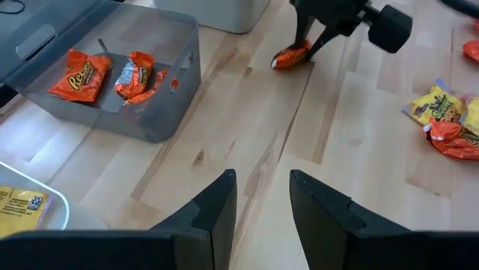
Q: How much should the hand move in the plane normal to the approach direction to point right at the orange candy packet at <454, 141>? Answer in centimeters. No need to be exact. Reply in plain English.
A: The sideways and vertical offset from the gripper's axis to the orange candy packet at <454, 141> is 22 cm to the right and 4 cm down.
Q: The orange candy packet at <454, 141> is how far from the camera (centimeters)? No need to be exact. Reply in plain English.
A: From where the picture was taken, the orange candy packet at <454, 141> is about 26 cm away.
